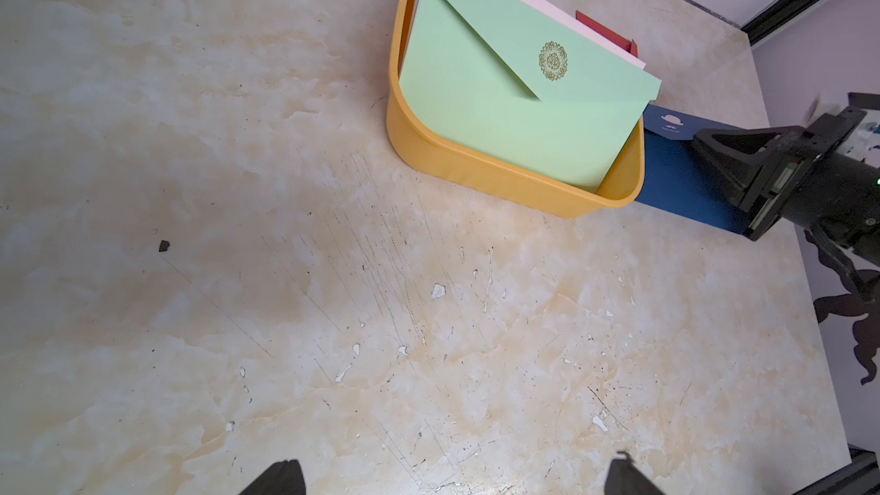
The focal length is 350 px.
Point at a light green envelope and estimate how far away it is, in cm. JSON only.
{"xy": [485, 87], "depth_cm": 28.2}
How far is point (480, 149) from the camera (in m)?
0.31
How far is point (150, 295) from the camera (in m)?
0.22
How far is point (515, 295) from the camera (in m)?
0.33
